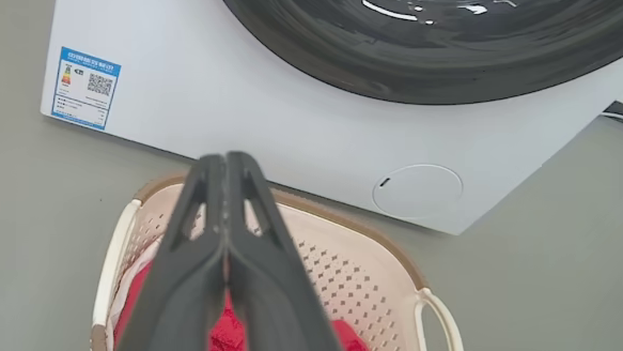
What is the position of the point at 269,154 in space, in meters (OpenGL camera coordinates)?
(-0.053, 0.027, -0.681)

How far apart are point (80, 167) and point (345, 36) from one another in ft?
1.17

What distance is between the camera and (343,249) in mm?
594

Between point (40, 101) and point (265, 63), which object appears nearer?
point (265, 63)

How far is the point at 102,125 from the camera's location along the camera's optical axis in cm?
63.7

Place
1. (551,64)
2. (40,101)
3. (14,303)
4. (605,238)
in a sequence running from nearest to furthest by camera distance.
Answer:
1. (14,303)
2. (551,64)
3. (40,101)
4. (605,238)

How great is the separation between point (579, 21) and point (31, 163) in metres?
0.61

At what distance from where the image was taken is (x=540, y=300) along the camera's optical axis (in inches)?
34.87

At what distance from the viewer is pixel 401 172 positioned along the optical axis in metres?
0.72

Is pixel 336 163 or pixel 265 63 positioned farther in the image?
pixel 336 163

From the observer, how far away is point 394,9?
53.3cm

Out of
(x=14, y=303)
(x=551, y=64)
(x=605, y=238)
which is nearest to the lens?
(x=14, y=303)

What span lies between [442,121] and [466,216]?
19.2 cm

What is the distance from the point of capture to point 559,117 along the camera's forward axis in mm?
667

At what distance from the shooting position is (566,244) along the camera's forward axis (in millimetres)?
1020

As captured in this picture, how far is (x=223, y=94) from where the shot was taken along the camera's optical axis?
61.0 cm

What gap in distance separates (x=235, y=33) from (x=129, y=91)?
15.1 cm

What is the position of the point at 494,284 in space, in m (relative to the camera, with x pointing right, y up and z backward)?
(0.271, -0.161, -0.858)

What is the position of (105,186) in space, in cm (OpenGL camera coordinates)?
(-25.1, -1.5, -62.6)

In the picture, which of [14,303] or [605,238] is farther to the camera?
[605,238]

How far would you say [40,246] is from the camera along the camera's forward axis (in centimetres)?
54.1

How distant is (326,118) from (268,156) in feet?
0.31

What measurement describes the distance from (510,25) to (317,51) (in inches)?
7.62
